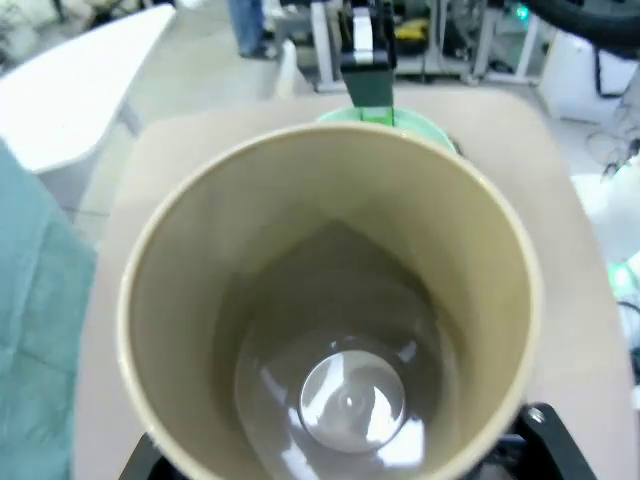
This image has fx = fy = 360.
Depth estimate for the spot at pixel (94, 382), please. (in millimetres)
That's 308 mm.

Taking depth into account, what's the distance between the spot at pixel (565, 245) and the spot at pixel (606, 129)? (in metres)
I'd say 1.981 m.

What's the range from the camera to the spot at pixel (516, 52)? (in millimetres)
Maybe 1875 mm.

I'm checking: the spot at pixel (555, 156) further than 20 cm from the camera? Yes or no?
yes

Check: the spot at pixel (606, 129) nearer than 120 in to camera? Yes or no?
yes

